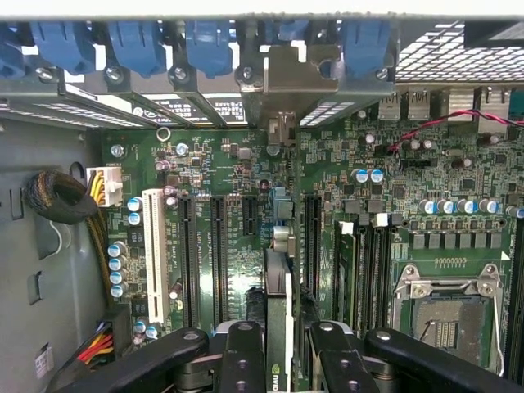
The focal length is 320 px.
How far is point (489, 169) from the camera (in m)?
0.21
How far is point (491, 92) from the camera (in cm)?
17.6
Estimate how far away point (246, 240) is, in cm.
21.4
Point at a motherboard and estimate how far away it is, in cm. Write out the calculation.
Location: (397, 239)
Edges: (108, 224), (514, 247)
Span in pixels = √((514 − 108)² + (247 − 224)²) = 407 px
True span ≈ 27.4 cm
Depth = focal length × true span ÷ span in pixels = 320 × 27.4 ÷ 407 = 21.5 cm
